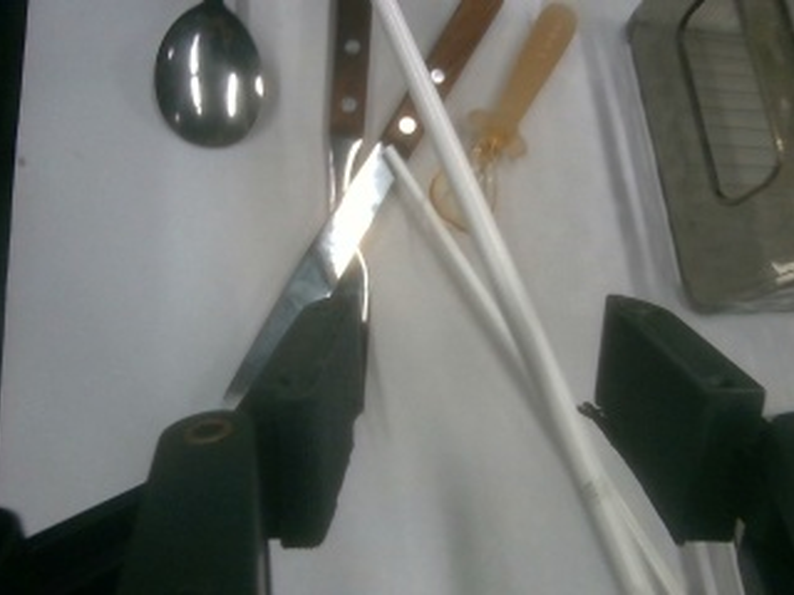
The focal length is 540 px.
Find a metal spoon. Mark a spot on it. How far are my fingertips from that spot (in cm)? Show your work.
Where the fingertips would meet: pixel (473, 329), depth ≈ 11.2 cm
Metal spoon: pixel (209, 75), depth ≈ 19.2 cm
Forward = object depth - fingertip depth = 19.2 - 11.2 = 8.0 cm
Right of the fingertips ≈ -8.8 cm
Down from the fingertips ≈ -8.6 cm
Straight-line distance = √(forward² + right² + down²) = √(8.0² + (-8.8)² + (-8.6)²) = 14.7 cm
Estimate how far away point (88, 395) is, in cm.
16.5
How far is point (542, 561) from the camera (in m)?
0.183
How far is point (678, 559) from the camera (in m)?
0.195
